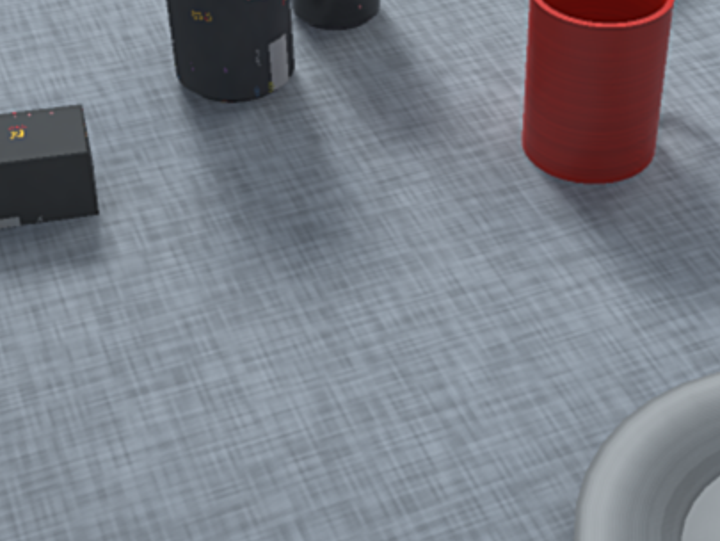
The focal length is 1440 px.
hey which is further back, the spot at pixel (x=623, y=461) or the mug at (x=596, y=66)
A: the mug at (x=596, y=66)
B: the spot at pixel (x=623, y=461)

A: the mug at (x=596, y=66)

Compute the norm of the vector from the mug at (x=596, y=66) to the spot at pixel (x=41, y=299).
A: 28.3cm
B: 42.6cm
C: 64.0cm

A: 28.3cm

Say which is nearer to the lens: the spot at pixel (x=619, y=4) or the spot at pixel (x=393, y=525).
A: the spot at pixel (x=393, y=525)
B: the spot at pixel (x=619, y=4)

A: the spot at pixel (x=393, y=525)

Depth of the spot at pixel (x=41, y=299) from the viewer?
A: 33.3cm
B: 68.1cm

B: 68.1cm

